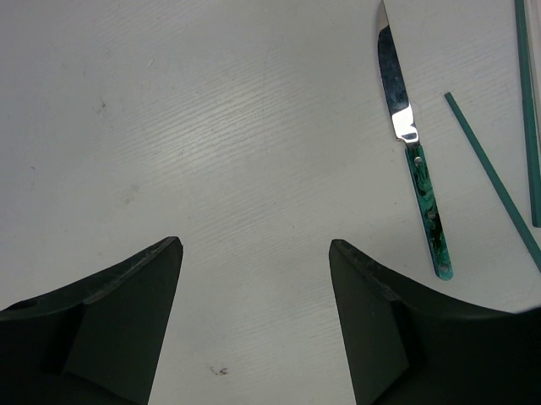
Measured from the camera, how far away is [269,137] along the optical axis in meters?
0.288

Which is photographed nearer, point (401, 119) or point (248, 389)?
point (401, 119)

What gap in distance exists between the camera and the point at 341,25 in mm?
272

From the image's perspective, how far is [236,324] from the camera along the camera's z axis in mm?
308

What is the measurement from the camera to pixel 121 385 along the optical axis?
9.1 centimetres

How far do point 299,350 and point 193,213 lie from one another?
0.522 feet

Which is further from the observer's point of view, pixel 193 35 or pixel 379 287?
pixel 193 35

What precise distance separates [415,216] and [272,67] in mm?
176

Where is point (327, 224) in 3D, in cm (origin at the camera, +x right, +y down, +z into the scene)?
(5.3, 1.5, 28.9)

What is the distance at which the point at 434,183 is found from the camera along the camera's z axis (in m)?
0.275

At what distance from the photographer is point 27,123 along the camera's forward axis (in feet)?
1.035

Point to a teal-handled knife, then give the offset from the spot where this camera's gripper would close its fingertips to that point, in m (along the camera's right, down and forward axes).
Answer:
[414, 151], offset (0.128, -0.064, 0.123)

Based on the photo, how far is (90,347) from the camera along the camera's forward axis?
0.075 metres

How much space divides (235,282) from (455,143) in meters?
0.224

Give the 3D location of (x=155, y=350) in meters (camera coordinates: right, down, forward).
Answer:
(-0.040, 0.052, 0.119)

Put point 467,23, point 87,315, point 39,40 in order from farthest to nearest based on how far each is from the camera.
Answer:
point 39,40 > point 467,23 > point 87,315

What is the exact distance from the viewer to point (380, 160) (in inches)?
10.97

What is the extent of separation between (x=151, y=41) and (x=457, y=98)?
0.875ft
